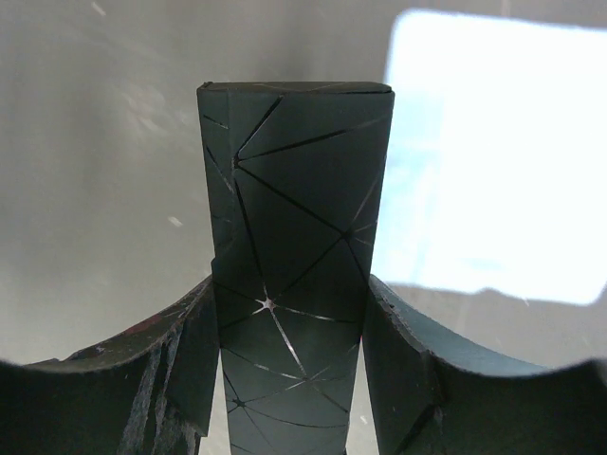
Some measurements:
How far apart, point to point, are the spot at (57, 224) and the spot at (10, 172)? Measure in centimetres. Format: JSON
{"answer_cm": 3.5}
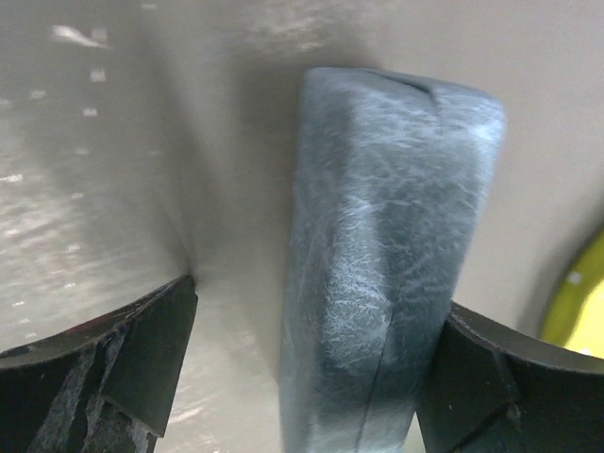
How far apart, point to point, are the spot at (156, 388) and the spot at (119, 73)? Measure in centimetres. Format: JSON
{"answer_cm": 9.6}
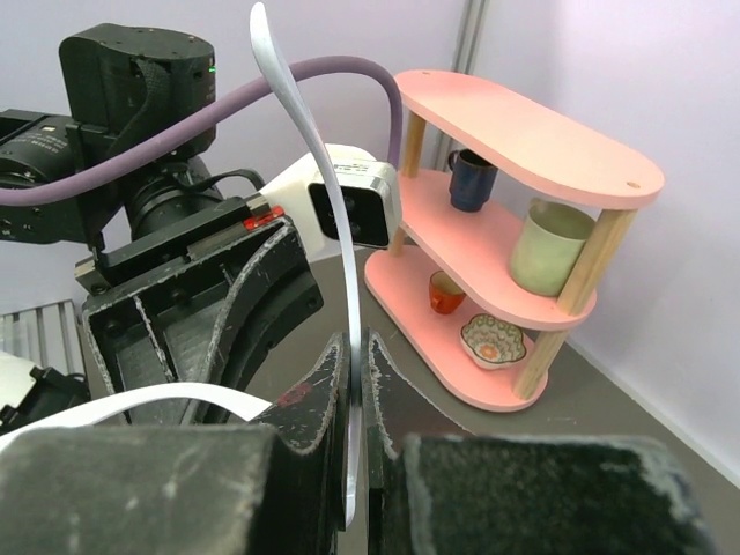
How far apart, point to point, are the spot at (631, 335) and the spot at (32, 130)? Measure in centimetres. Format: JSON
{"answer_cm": 79.3}
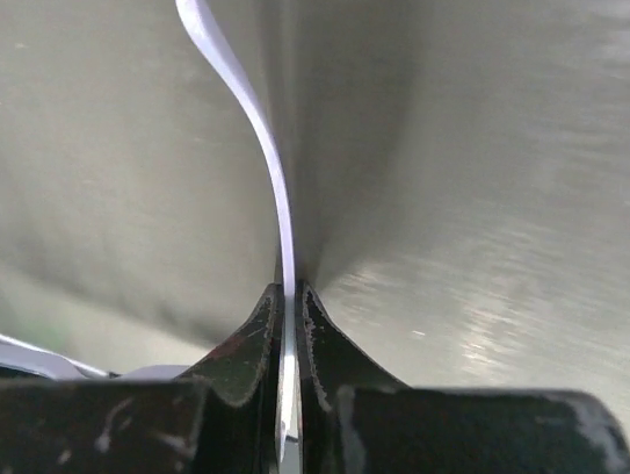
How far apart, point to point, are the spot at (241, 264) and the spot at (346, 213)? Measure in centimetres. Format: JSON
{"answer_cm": 4.4}
